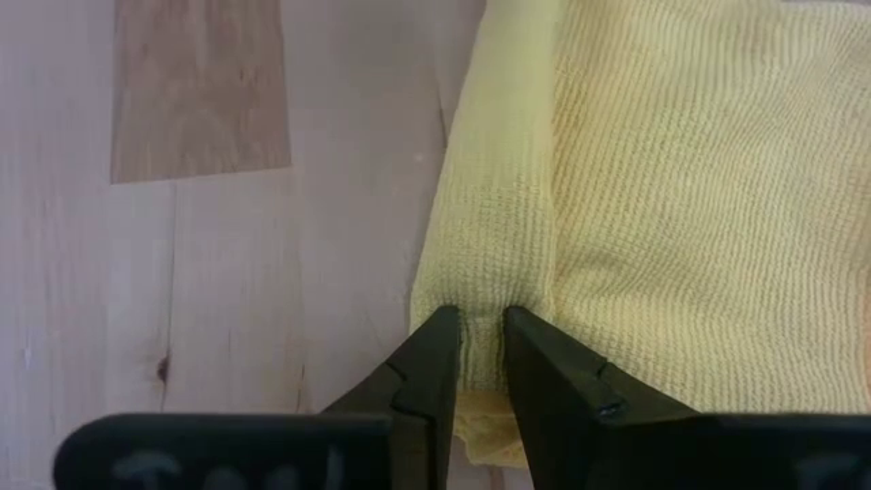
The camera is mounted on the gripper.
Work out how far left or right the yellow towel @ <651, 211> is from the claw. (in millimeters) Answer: Roughly 47 millimeters right.
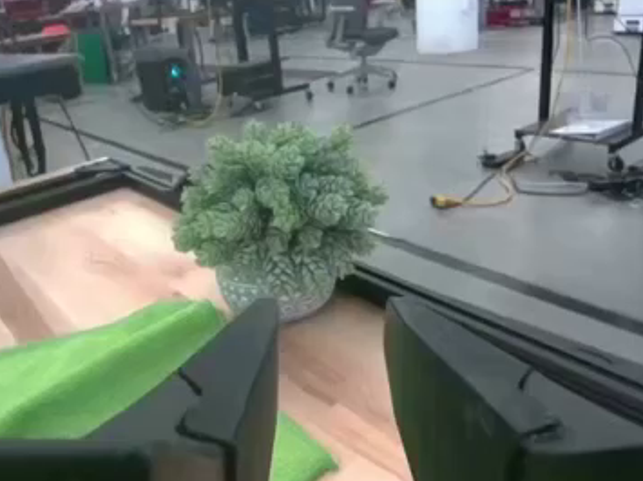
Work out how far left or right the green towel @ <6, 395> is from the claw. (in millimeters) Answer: Roughly 179 millimeters left.
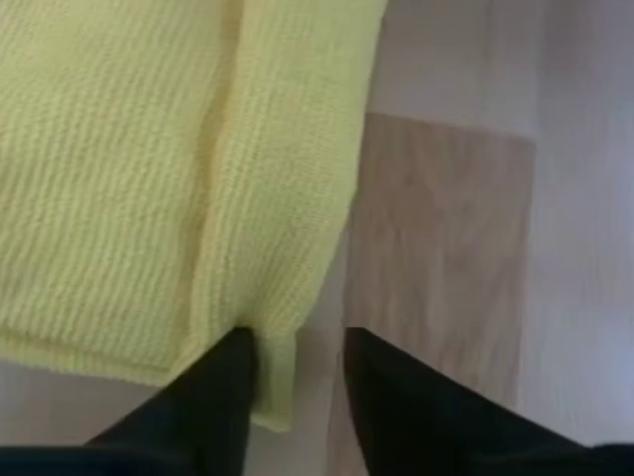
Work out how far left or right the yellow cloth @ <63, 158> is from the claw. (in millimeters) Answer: Roughly 49 millimeters left.
